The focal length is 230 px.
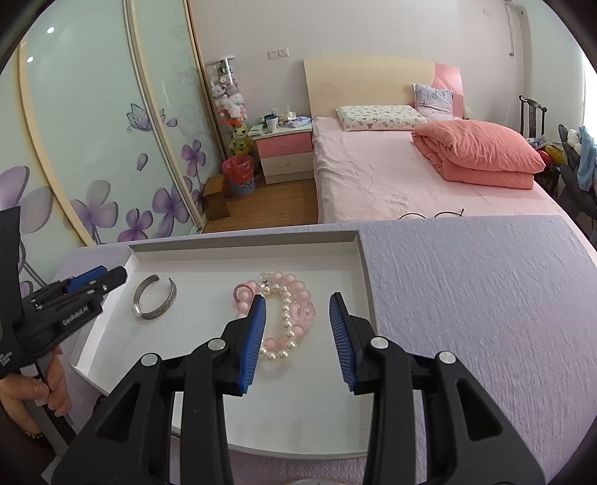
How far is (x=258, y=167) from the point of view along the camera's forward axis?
6.493ft

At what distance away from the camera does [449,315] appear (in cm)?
17.8

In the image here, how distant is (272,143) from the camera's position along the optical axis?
1.680 metres

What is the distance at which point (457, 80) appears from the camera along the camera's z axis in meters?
1.330

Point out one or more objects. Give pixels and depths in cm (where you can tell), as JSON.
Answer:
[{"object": "bracelets", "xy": [287, 316]}, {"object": "bangle", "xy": [155, 297]}, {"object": "lilac textured table", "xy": [484, 297], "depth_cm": 17.9}, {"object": "tray", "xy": [241, 238], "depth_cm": 25.9}]

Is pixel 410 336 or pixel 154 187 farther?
pixel 154 187

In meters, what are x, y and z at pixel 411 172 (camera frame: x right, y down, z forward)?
(0.543, -0.332, 0.967)

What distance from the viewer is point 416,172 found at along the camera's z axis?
3.167 ft

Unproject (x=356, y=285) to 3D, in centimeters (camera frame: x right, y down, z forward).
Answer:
(5.7, 4.2, 21.7)

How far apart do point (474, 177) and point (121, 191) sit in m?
1.691

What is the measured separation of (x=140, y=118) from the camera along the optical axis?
0.935 m

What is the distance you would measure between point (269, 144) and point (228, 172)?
398mm

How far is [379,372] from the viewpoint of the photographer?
0.215 ft

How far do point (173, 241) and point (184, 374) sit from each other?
9.71 inches

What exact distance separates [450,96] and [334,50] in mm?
1096

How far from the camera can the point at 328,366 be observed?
167 millimetres

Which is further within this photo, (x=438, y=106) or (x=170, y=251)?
(x=438, y=106)

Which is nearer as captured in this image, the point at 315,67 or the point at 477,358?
the point at 477,358
